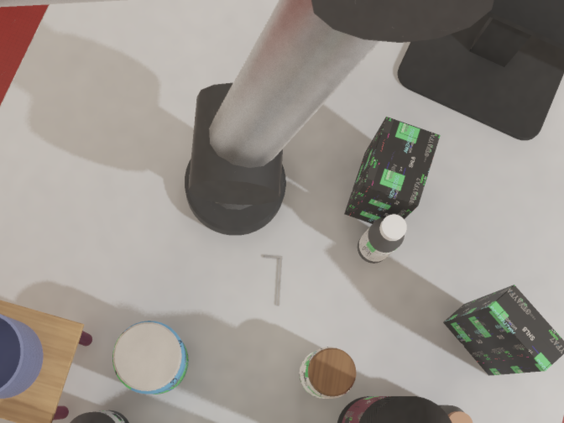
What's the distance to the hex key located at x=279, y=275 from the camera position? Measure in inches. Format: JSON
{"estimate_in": 40.9}

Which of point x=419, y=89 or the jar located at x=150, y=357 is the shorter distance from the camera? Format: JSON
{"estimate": "jar located at x=150, y=357"}

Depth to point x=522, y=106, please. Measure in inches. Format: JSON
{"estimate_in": 44.0}

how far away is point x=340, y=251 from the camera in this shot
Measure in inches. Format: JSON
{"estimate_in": 41.7}

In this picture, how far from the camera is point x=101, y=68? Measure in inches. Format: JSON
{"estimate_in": 43.1}

